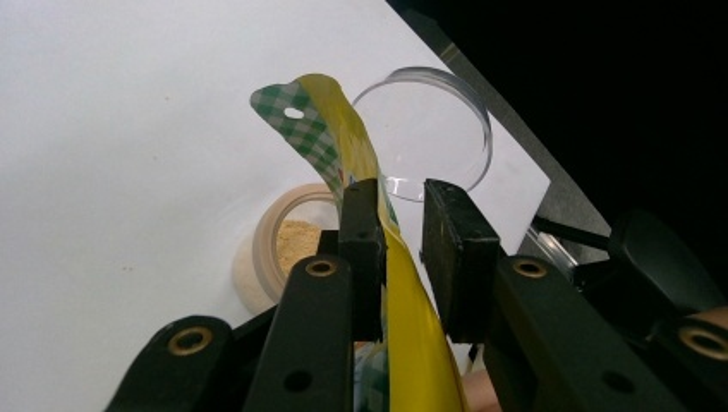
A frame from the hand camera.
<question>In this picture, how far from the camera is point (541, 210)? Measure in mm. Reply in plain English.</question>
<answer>Relative to the camera, point (541, 210) sits at a depth of 1428 millimetres.</answer>
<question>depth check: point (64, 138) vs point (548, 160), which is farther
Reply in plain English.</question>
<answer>Between point (64, 138) and point (548, 160), the more distant from the lens is point (548, 160).</answer>
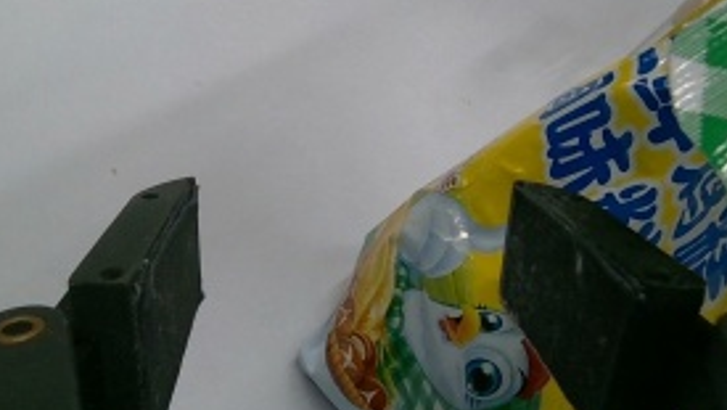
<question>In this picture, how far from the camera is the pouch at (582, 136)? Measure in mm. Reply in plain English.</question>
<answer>Relative to the camera, the pouch at (582, 136) sits at a depth of 148 millimetres.</answer>
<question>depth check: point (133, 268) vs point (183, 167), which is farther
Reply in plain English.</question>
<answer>Between point (133, 268) and point (183, 167), the more distant from the lens is point (183, 167).</answer>
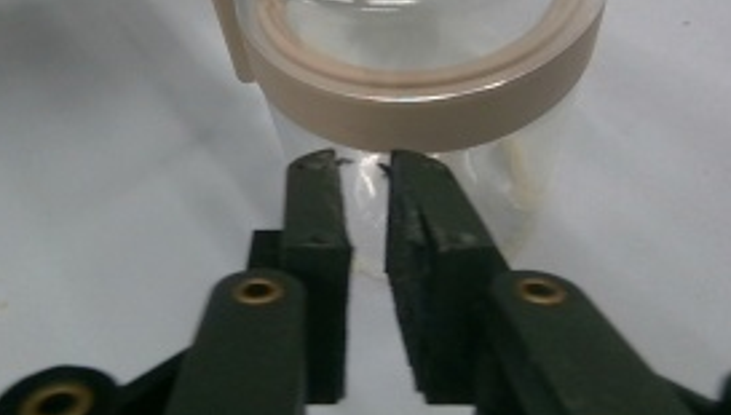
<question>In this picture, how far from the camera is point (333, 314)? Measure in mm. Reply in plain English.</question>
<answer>Relative to the camera, point (333, 314) sits at a depth of 77 millimetres.</answer>
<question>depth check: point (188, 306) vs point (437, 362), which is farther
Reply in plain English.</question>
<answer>Between point (188, 306) and point (437, 362), the more distant from the lens is point (188, 306).</answer>
